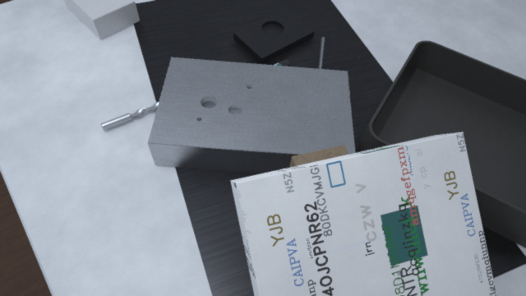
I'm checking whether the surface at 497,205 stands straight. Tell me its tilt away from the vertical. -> Approx. 1°
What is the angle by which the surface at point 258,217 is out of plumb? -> Approx. 58°
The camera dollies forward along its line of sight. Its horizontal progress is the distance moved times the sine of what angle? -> Approx. 34°
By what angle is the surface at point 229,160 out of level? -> Approx. 90°
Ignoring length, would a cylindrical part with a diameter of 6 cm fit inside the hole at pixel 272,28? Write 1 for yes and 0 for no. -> 0
